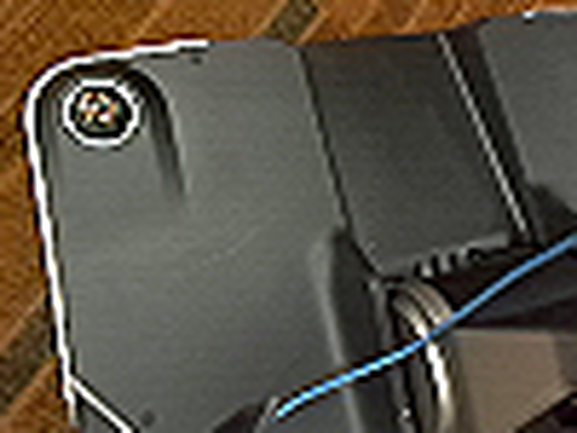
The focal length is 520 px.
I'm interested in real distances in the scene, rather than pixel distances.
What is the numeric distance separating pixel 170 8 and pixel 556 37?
50.5cm

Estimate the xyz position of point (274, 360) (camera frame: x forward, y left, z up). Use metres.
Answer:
(0.417, 0.010, -0.113)

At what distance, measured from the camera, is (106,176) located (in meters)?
0.42

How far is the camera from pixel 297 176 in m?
0.45

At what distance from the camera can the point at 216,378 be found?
41.3 cm

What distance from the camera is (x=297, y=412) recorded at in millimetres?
408

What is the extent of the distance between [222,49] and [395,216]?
0.694 feet

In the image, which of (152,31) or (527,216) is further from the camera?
(152,31)

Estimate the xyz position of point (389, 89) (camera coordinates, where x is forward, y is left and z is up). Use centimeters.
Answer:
(50.6, -10.0, 12.6)

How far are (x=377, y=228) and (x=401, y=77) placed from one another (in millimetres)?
158

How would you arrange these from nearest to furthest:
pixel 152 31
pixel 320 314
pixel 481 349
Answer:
pixel 481 349 < pixel 320 314 < pixel 152 31

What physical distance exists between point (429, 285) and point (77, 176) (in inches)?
10.95

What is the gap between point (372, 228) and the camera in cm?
47.0

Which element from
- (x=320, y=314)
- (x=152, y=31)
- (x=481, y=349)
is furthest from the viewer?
(x=152, y=31)

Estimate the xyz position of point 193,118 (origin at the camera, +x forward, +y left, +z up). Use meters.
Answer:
(0.442, 0.077, 0.081)

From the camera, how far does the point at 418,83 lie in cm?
51.3

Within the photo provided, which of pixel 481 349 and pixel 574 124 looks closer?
pixel 481 349

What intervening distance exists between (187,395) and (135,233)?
130 mm

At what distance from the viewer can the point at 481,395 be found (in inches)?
12.52

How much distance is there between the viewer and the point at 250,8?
0.72 m

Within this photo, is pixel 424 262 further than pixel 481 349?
Yes

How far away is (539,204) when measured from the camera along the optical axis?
18.95 inches

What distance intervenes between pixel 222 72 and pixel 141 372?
0.25 m
